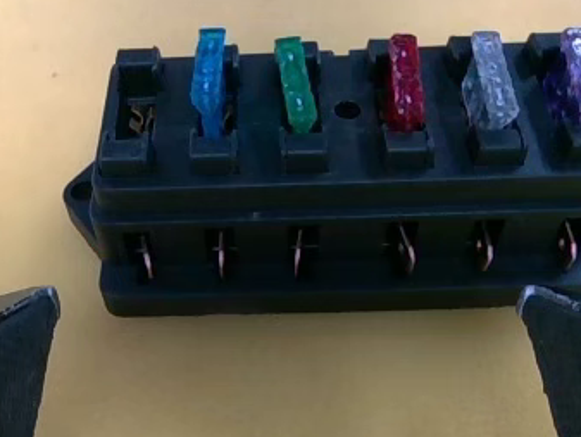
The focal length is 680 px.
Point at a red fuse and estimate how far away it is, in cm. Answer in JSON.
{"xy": [404, 88], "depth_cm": 11.7}
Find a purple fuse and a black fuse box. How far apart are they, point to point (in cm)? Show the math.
Purple fuse: at (576, 88), depth ≈ 11.4 cm
Black fuse box: at (347, 215), depth ≈ 11.8 cm
Gap in the image plane ≈ 4.4 cm
Depth gap = 11.8 − 11.4 = 0.4 cm
Straight-line distance = √(gap in the image plane² + depth gap²) = √(4.4² + 0.4²) = 4.4 cm
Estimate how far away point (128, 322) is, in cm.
13.5
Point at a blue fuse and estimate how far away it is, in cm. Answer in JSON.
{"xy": [209, 94], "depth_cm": 12.0}
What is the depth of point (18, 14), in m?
0.196
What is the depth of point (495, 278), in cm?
12.4
